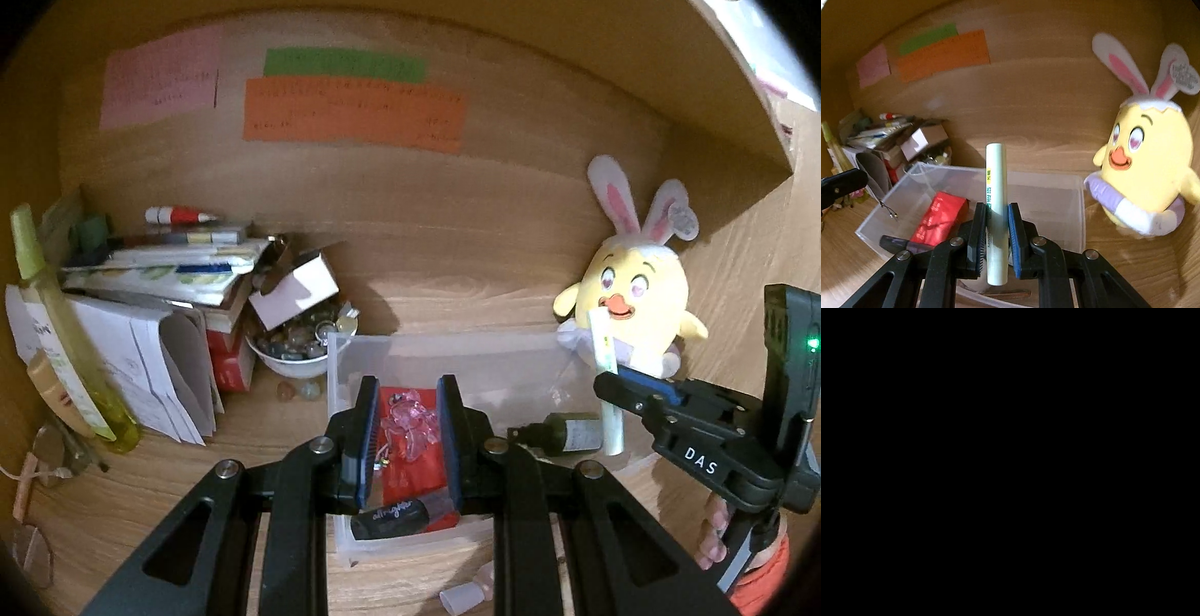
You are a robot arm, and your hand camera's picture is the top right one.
Of point (1090, 108) and point (947, 216), the one sitting further away is point (1090, 108).
The Euclidean distance from the dark tube at (901, 244) to the red packet at (939, 217) measures 7.4 centimeters.
The camera sees point (962, 44) at a depth of 24.9 centimeters.
From the viewpoint of this photo, the red packet at (939, 217) is 22.8 centimeters away.
Measured from the camera, the dark tube at (901, 244) is 16.7 centimeters away.
The depth of point (876, 77) is 30.5 centimeters.
Depth-wise, of point (1125, 266) and the pale green tube at (996, 193), the nearer is the pale green tube at (996, 193).
